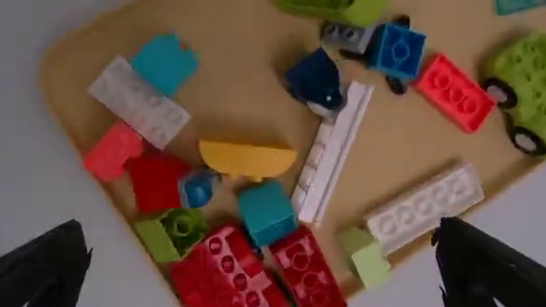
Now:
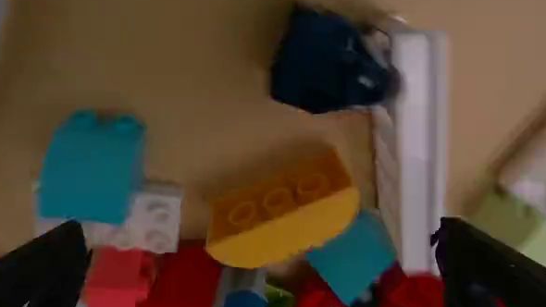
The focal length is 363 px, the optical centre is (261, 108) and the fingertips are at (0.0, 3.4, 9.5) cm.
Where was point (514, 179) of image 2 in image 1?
[374, 221]
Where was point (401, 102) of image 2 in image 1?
[341, 112]
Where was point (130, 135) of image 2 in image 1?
[190, 63]
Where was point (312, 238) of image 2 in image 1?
[256, 170]
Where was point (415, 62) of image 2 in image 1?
[356, 96]
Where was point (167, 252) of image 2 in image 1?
[157, 148]
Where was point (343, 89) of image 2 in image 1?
[318, 92]
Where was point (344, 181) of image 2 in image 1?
[287, 147]
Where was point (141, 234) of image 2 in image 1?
[150, 125]
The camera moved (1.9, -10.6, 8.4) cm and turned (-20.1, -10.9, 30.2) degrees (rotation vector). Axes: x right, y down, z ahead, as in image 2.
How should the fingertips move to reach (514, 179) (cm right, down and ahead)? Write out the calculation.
In image 1: (374, 221)
Lens distortion: small
Corrected for the turn = (374, 221) rotated by (20.1, 10.9, -30.2) degrees = (462, 4)
Parallax in y = 4 - 179 = -175 px
Pixels from centre = 4 - 108 = -104 px
Depth = (focal length · move down - pixels from centre · move ahead) / parallax = (363 · (-10.6) - (-104) · 8.4) / (-175) = (-3847.8 - (-873.6)) / (-175) = -2974.2 / (-175) = 17.0 cm
Right of the camera ≈ 12.0 cm
Down from the camera ≈ 3.4 cm
From the fingertips = (right, down, depth) - fingertips = (12.0, 3.4, 17.0) - (0.0, 3.4, 9.5) = (12.0, 0.0, 7.5) cm
Between the fingers? no
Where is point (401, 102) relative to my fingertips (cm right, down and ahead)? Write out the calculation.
In image 1: (341, 112)
Lens distortion: small
Corrected for the turn = (341, 112) rotated by (20.1, 10.9, -30.2) degrees = (378, -87)
Parallax in y = -87 - 102 = -189 px
Pixels from centre = -87 - 108 = -195 px
Depth = (focal length · move down - pixels from centre · move ahead) / parallax = (363 · (-10.6) - (-195) · 8.4) / (-189) = (-3847.8 - (-1638)) / (-189) = -2209.8 / (-189) = 11.7 cm
Right of the camera = (x - centre x) · depth / focal length = (401 - 261) · 11.7 / 363 = 4.5 cm
Down from the camera = (y - centre y) · depth / focal length = (102 - 108) · 11.7 / 363 = -0.2 cm
From the fingertips = (right, down, depth) - fingertips = (4.5, -0.2, 11.7) - (0.0, 3.4, 9.5) = (4.5, -3.6, 2.2) cm
Between the fingers? no
